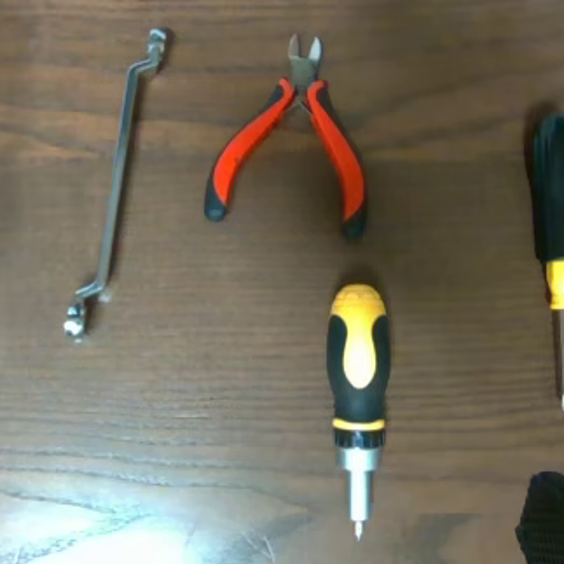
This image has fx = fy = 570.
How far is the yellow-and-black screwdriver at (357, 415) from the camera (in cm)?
27.7
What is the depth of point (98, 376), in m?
0.284
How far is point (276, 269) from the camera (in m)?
0.289
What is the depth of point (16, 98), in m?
0.298
